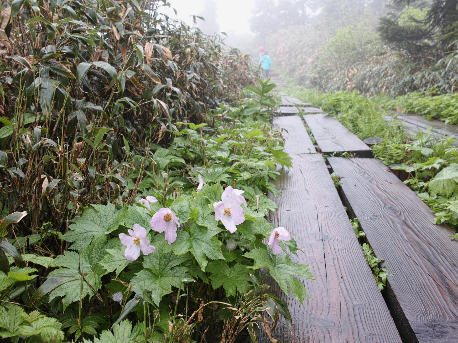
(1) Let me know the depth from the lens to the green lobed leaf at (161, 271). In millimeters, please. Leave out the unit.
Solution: 588
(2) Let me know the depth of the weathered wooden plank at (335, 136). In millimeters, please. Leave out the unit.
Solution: 2048
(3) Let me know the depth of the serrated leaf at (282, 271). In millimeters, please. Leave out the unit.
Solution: 624
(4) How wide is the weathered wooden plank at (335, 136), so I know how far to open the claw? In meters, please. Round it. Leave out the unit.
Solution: 0.22
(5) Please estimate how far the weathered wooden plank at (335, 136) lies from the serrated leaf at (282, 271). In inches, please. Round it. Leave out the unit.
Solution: 63
